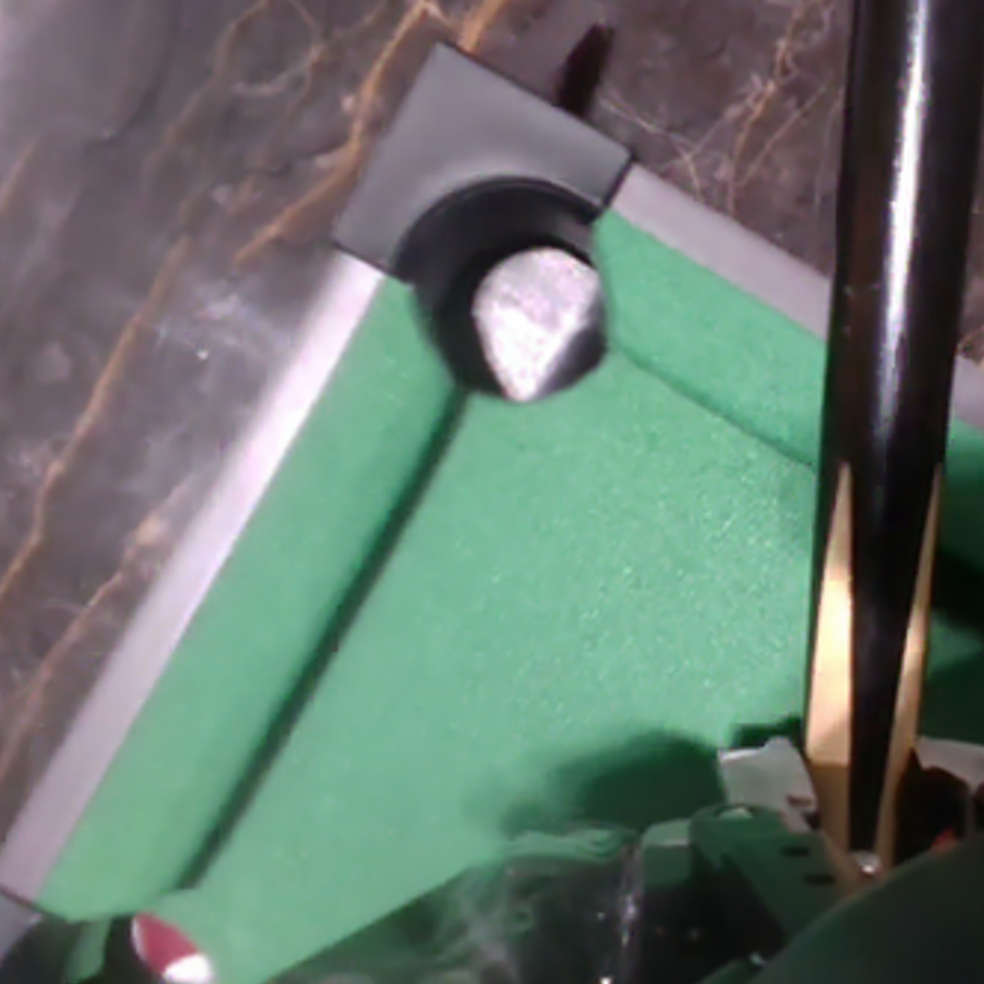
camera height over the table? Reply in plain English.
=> The camera is 29.4 cm above the table.
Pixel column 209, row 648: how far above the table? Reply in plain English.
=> Pixel column 209, row 648 is 7.0 cm above the table.
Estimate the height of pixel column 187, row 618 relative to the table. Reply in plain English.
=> Pixel column 187, row 618 is 7.1 cm above the table.
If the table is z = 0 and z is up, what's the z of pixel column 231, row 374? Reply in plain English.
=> Pixel column 231, row 374 is 0.0 cm above the table.
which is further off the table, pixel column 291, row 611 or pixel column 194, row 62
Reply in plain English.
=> The one that's higher is pixel column 291, row 611.
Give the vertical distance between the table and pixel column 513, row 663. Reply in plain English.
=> Relative to the table, the height of pixel column 513, row 663 is 5.4 cm.
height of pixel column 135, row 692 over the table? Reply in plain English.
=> Pixel column 135, row 692 is 7.0 cm above the table.
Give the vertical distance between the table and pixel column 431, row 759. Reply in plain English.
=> Pixel column 431, row 759 is 5.4 cm above the table.
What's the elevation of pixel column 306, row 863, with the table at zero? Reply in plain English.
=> Measured up from the table, pixel column 306, row 863 is at 5.4 cm.
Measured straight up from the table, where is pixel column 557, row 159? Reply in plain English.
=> Measured up from the table, pixel column 557, row 159 is at 7.5 cm.
